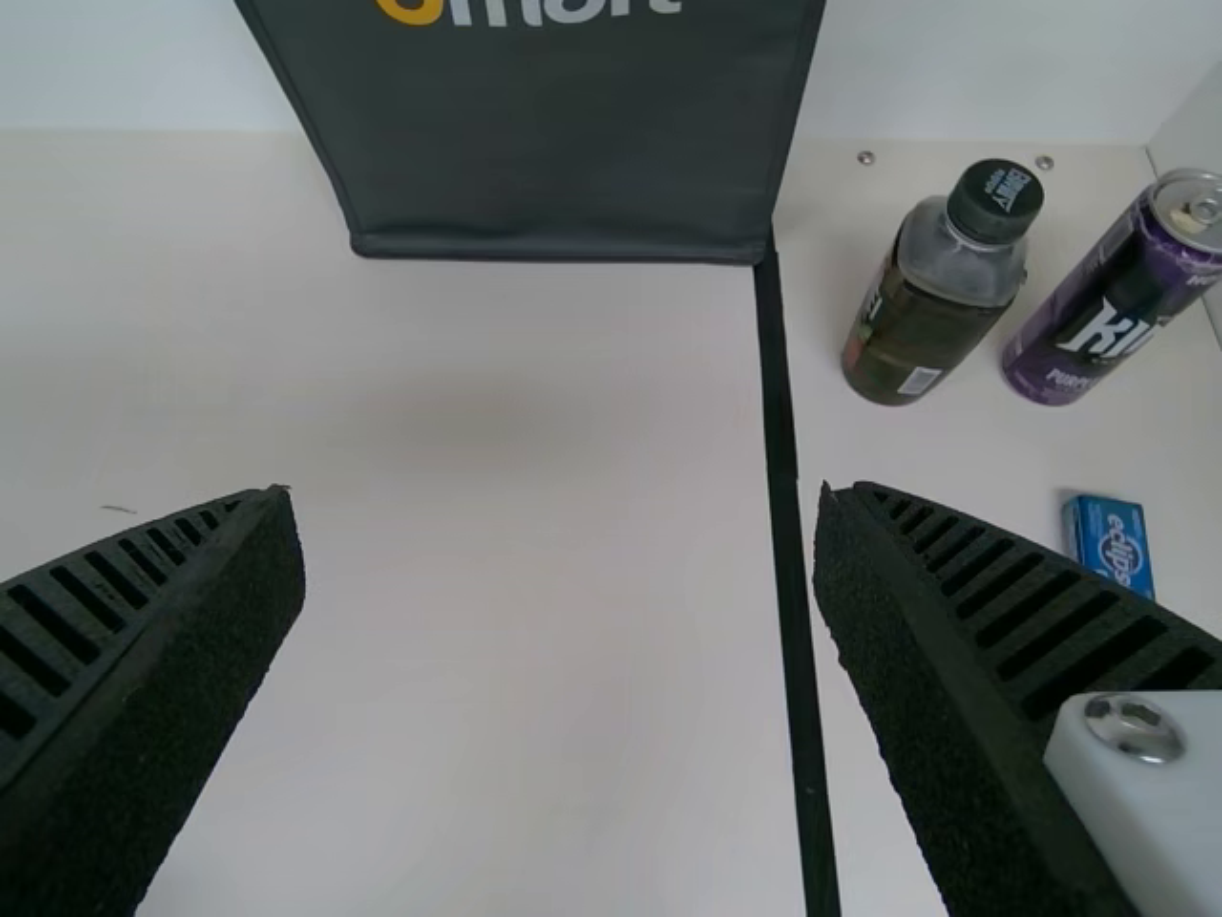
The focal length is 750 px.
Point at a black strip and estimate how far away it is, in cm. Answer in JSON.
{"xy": [812, 803], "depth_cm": 39.3}
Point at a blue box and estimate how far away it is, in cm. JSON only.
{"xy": [1104, 530], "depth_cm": 43.6}
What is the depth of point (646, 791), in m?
0.396
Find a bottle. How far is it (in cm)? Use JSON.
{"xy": [951, 272], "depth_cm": 38.0}
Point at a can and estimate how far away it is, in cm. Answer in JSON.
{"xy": [1152, 266], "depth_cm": 37.4}
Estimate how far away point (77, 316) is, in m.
0.519
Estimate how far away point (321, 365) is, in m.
0.503
